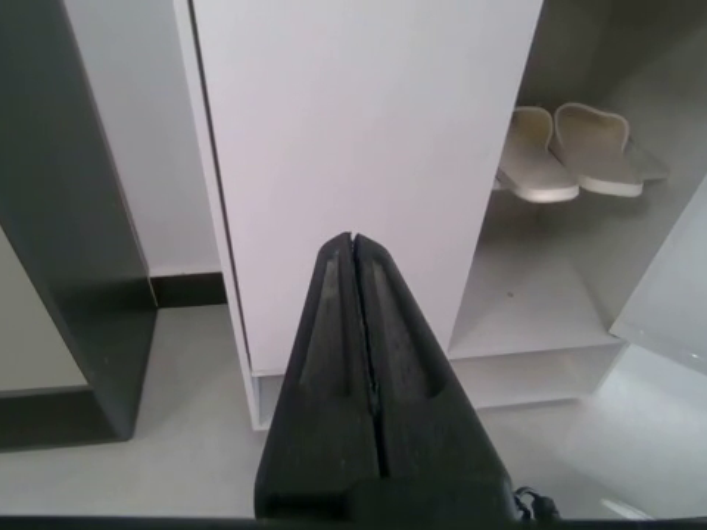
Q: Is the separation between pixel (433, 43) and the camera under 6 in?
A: no
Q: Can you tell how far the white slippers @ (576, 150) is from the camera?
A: 21.3 in
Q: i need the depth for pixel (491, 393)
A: 27.3 in
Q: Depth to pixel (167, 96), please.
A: 23.2 in
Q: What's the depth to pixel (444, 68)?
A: 14.4 in
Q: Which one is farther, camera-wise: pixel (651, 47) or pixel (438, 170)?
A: pixel (651, 47)
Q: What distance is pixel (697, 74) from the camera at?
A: 19.7 in
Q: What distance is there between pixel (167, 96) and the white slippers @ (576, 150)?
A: 18.7 in
